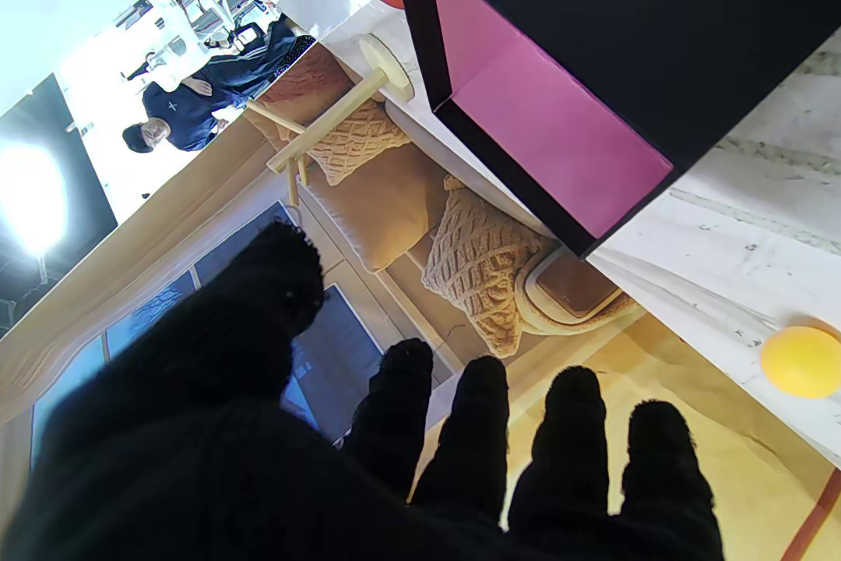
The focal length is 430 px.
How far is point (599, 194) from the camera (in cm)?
23.2
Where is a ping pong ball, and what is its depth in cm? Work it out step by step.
Location: (804, 362)
Edges: (805, 326), (805, 397)
Apparent size = 397 - 326 = 71 px
Real size ~ 4.1 cm
Distance from the camera = focal length * real size / apparent size = 430 * 4.1 / 71 = 24.8 cm
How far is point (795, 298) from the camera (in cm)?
23.8
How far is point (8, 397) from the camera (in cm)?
90.9
